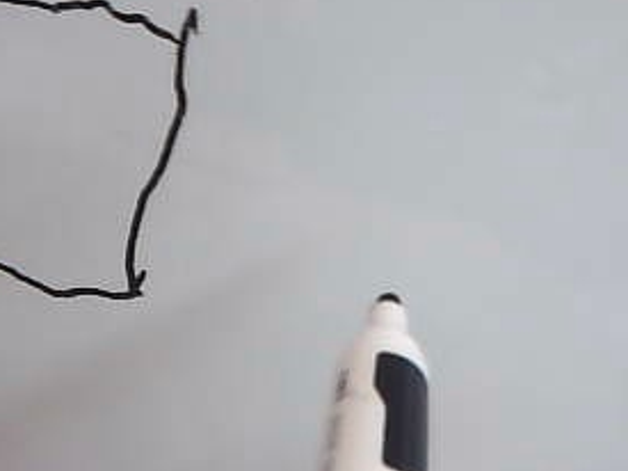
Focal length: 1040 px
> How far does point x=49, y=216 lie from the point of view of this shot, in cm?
31.3cm
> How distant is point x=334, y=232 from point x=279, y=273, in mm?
21mm
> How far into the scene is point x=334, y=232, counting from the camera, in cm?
28.7cm
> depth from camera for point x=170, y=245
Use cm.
30.4cm
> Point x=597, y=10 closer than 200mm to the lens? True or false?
false
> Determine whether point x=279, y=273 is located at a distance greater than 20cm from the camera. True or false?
true
